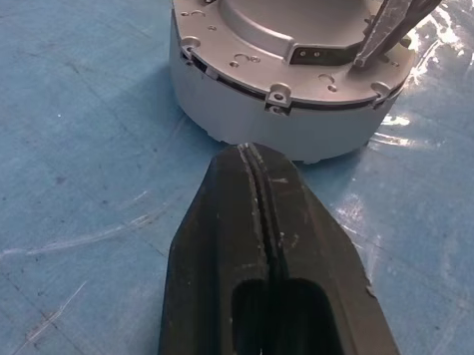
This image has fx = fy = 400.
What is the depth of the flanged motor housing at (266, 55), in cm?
13.6
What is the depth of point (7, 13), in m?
0.200
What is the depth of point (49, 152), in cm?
13.7
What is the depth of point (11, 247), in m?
0.111
